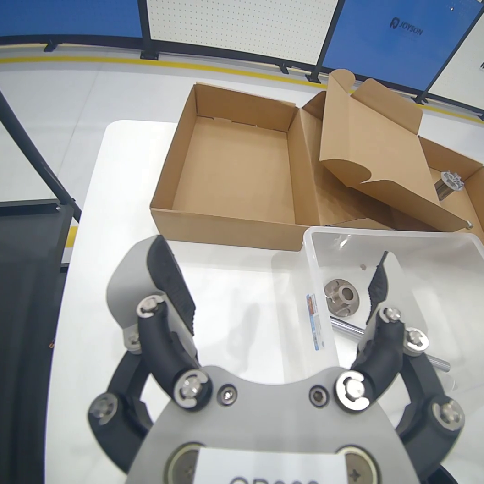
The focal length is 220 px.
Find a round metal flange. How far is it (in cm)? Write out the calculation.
Position in the image: (340, 296)
Edges: (337, 278), (347, 317)
Span in pixels = sqrt((347 - 337)^2 + (317 - 278)^2) = 40 px
True span: about 5.7 cm
Depth = focal length * true span / span in pixels = 220 * 5.7 / 40 = 31.4 cm
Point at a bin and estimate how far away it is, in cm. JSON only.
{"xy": [431, 237], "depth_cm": 31.5}
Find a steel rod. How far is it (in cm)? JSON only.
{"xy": [348, 326], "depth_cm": 30.8}
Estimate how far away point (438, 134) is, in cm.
198.3
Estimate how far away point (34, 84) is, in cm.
128.9
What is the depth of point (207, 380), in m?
0.064
